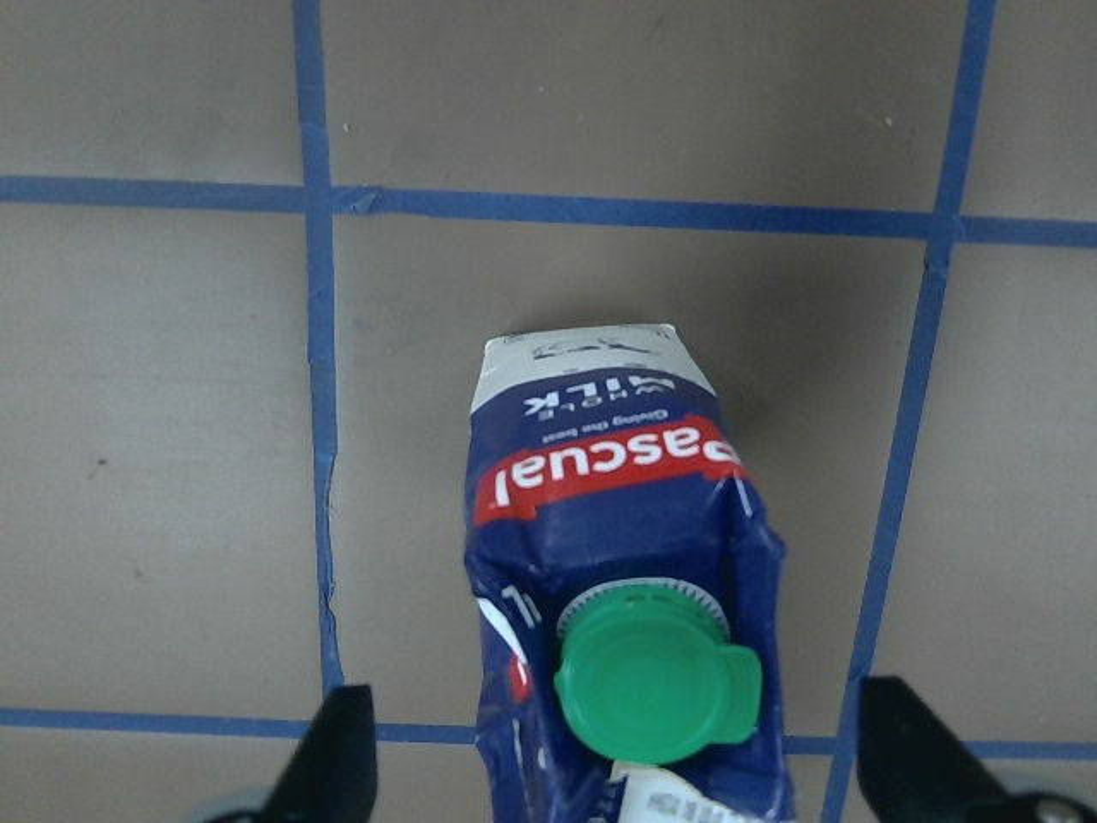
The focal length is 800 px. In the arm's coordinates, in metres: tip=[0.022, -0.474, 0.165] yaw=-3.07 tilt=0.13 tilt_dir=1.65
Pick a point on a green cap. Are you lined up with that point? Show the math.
Green cap: at (653, 684)
Spot straight below the gripper: (610, 698)
Gap right in the image ≈ 0.006 m
Gap up in the image ≈ 0.016 m
Image right, in the arm's axes = (cos(yaw), sin(yaw)) = (cos(-3.07), sin(-3.07)) = (-0.997, -0.072)
Image up, in the arm's axes = (-sin(yaw), cos(yaw)) = (0.072, -0.997)
Move = gap right × image right + gap up × image up = 0.006 × (-0.997, -0.072) + 0.016 × (0.072, -0.997) = (-0.005, -0.016) m
Goal = tip + move = (0.022, -0.474) + (-0.005, -0.016) = (0.017, -0.490) m
Distance to move = √((-0.005)² + (-0.016)²) = 0.017 m
Lined up (within 0.02 m)? 0.017 < 0.02, so yes
